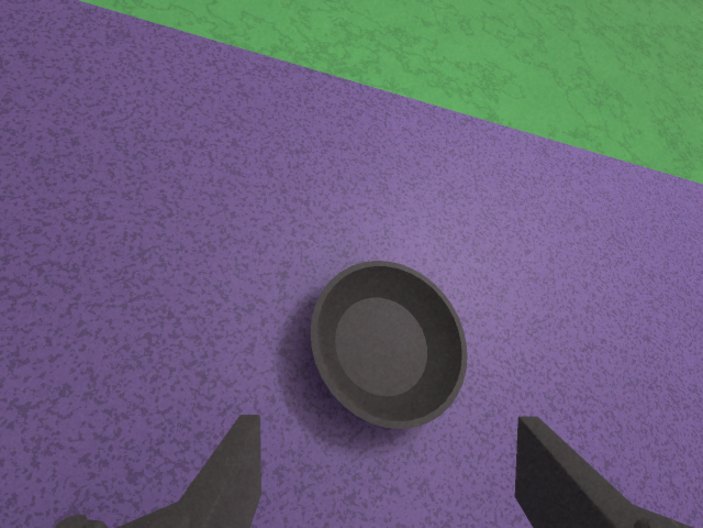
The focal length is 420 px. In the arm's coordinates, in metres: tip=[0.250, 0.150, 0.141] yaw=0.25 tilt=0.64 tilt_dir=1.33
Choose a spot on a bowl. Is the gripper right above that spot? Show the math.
Bowl: at (389, 344)
Going straight down, the gripper lands at: (318, 461)
Gap right in the picture ≈ 0.033 m
Gap up in the picture ≈ 0.052 m
Picture right, in the arm's axes = (cos(yaw), sin(yaw)) = (cos(0.25), sin(0.25)) = (0.969, 0.247)
Picture up, in the arm's axes = (-sin(yaw), cos(yaw)) = (-0.247, 0.969)
Move = gap right · picture right + gap up · picture up = 0.033 · (0.969, 0.247) + 0.052 · (-0.247, 0.969) = (0.019, 0.059) m
Goal = tip + move = (0.250, 0.150) + (0.019, 0.059) = (0.269, 0.209) m
Length of the move = √(0.019² + 0.059²) = 0.062 m
Lined up (within 0.02 m)? 0.062 ≥ 0.02, so no
